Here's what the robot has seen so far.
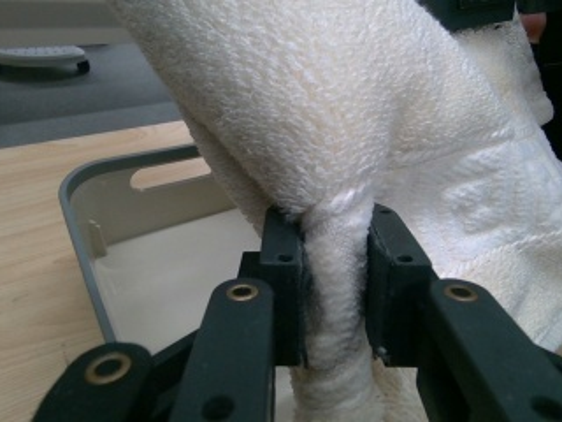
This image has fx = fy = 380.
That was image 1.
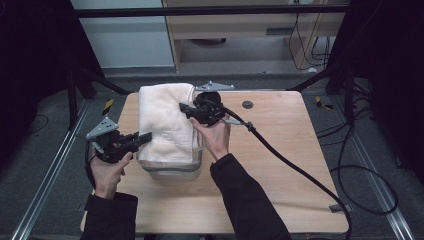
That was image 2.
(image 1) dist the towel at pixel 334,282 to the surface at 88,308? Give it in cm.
28.0 centimetres
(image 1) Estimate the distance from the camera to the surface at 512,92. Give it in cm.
14.8 centimetres
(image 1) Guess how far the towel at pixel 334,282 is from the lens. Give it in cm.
8.6 centimetres
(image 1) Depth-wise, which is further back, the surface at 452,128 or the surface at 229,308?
the surface at 452,128
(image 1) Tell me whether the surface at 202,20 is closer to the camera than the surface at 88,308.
yes
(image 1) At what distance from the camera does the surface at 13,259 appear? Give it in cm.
32.5 centimetres
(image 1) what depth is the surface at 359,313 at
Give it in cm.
8.8 centimetres
